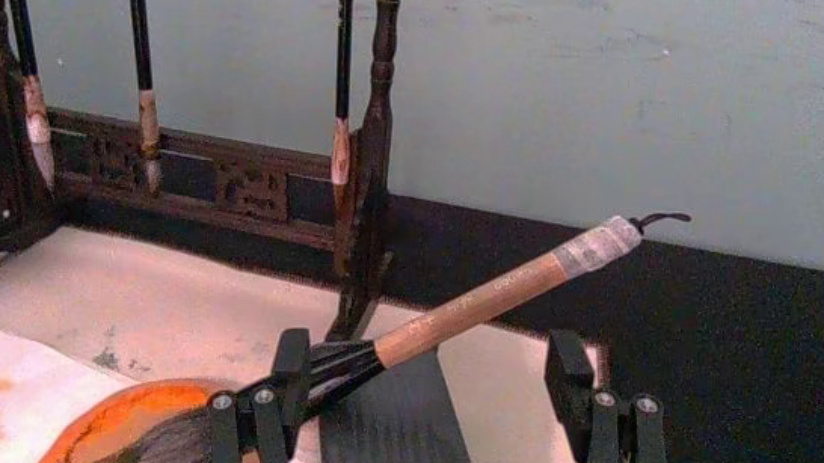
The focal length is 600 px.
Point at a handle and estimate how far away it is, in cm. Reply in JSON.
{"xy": [608, 242], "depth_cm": 23.2}
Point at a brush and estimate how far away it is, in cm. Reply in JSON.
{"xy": [169, 457], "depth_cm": 24.6}
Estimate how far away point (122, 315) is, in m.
0.364
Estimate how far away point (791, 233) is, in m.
0.464
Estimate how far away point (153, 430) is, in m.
0.258
